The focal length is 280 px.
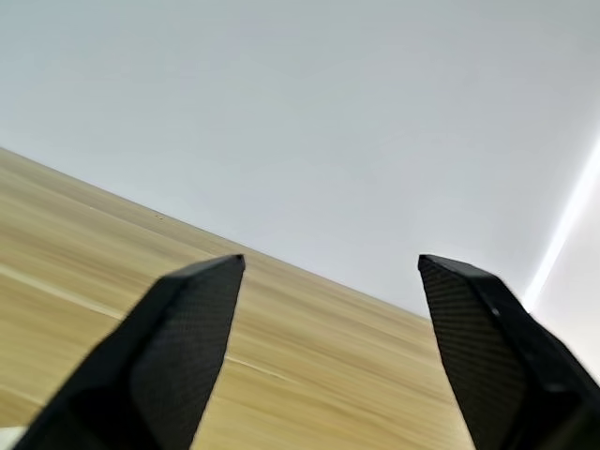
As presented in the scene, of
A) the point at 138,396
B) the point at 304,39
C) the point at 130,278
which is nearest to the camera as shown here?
the point at 138,396

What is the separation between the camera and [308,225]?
1.825 feet

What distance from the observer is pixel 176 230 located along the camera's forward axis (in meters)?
0.528

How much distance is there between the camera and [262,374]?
28.8 centimetres

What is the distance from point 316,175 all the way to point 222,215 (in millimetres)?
196

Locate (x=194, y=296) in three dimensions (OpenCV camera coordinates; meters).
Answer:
(-0.026, 0.013, 0.067)

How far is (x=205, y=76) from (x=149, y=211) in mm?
272

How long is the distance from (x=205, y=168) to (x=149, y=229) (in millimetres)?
145

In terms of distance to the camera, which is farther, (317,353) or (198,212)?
(198,212)

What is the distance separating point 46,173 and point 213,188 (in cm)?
29.1

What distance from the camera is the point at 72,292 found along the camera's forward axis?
0.953ft

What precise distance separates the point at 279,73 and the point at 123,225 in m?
0.369

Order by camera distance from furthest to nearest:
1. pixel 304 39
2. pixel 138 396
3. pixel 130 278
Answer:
pixel 304 39
pixel 130 278
pixel 138 396

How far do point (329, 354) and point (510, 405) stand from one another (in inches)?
13.25

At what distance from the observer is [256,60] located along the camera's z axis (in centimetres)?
48.7

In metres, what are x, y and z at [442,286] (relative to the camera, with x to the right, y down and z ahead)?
(0.040, 0.013, 0.083)

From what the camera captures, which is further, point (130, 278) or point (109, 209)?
point (109, 209)

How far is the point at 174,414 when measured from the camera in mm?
61

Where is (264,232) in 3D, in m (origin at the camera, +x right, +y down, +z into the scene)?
(-0.079, -0.018, 0.564)

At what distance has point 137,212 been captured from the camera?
535 mm

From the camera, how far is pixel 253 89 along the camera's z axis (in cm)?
49.7

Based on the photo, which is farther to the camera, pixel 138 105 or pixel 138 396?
pixel 138 105

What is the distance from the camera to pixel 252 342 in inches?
12.97
